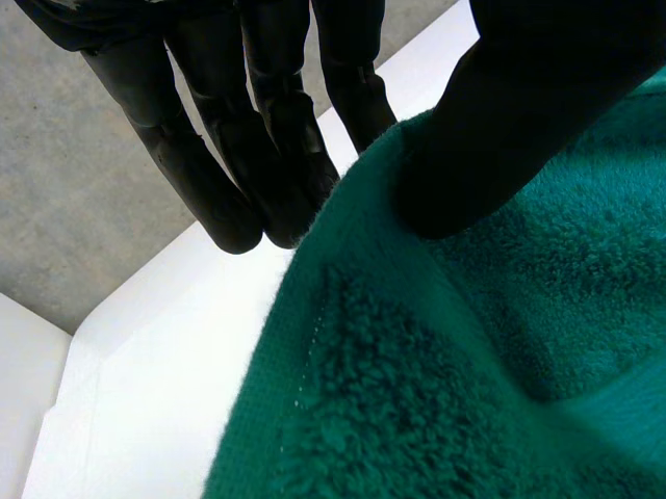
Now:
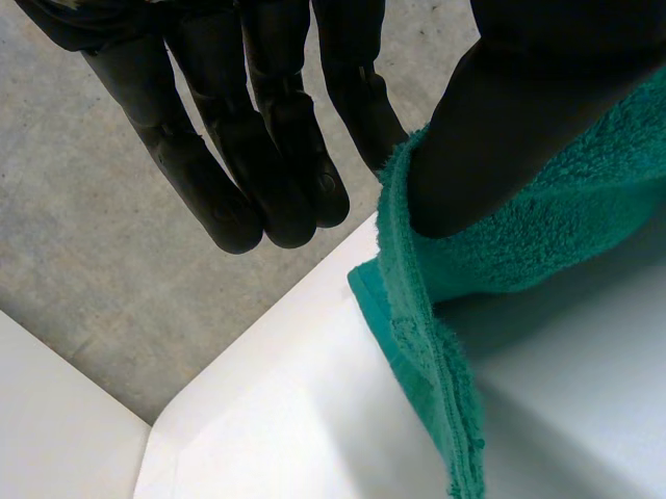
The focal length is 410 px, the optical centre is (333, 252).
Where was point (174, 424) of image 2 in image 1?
[95, 334]
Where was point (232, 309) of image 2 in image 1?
[154, 221]
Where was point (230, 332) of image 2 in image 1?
[152, 244]
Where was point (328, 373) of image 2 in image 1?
[248, 292]
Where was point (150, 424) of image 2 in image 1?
[70, 334]
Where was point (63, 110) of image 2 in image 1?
out of view
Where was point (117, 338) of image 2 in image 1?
[25, 248]
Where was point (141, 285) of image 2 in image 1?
[48, 192]
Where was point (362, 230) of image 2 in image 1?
hidden
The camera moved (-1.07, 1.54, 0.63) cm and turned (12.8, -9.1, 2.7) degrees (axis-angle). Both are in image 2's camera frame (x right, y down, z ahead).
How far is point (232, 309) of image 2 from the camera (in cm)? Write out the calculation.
In image 1: (154, 221)
Lens distortion: small
Without the rotation = (154, 221) rotated by (-12.8, 9.1, -2.7) degrees = (227, 319)
Shift in y = 319 - 309 = 10 px
Pixels from centre = 319 - 252 = 67 px
Depth = (focal length × move down - pixels from centre × move ahead) / shift = (410 × 1.54 - 67 × 0.63) / 10 = (631.4 - 42.21) / 10 = 589.19 / 10 = 58.9 cm
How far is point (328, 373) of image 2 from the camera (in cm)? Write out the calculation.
In image 1: (248, 292)
Lens distortion: small
Without the rotation = (248, 292) rotated by (-12.8, 9.1, -2.7) degrees = (316, 389)
Shift in y = 389 - 373 = 16 px
Pixels from centre = 389 - 252 = 137 px
Depth = (focal length × move down - pixels from centre × move ahead) / shift = (410 × 1.54 - 137 × 0.63) / 16 = (631.4 - 86.31) / 16 = 545.09 / 16 = 34.1 cm
